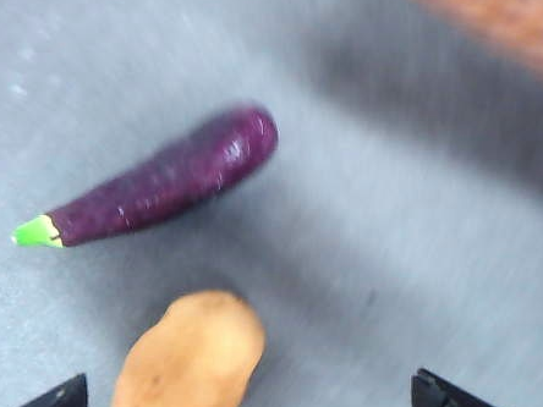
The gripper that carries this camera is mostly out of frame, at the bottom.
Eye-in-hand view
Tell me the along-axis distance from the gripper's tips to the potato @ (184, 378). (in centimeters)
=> The potato @ (184, 378) is 12 centimeters ahead.
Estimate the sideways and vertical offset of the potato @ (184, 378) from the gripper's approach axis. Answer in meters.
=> Move 0.03 meters left and 0.07 meters down.
